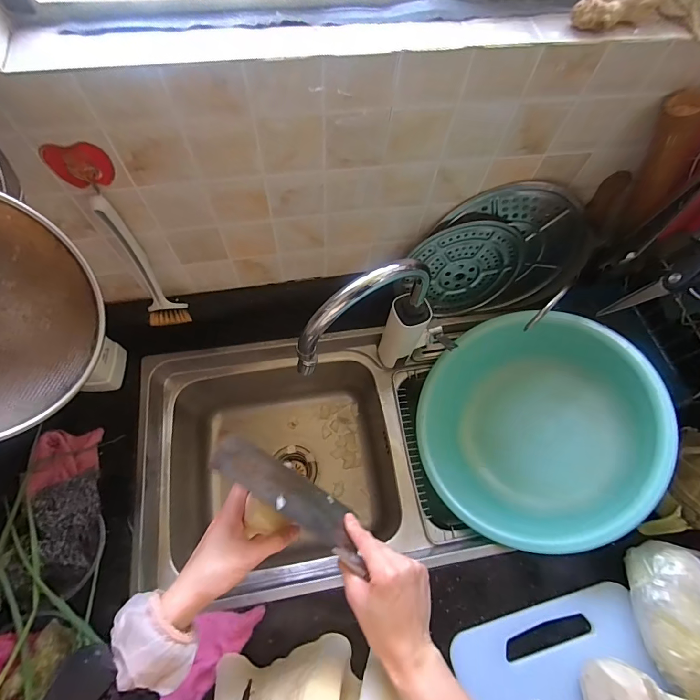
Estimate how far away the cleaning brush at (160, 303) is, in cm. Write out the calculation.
Edges: (99, 191), (166, 326)
Physical span parallel to the image plane ≈ 20.7 cm
Apparent span = sqrt((166 - 99)^2 + (326 - 191)^2) = 151 px
Focal length ≈ 380 px
Depth = focal length * physical span / apparent span = 380 * 20.7 / 151 = 52.1 cm
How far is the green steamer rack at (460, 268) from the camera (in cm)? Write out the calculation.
Edges: (426, 293), (525, 254)
Physical span parallel to the image plane ≈ 18.8 cm
Apparent span = sqrt((525 - 426)^2 + (293 - 254)^2) = 106 px
Depth = focal length * physical span / apparent span = 380 * 18.8 / 106 = 67.4 cm
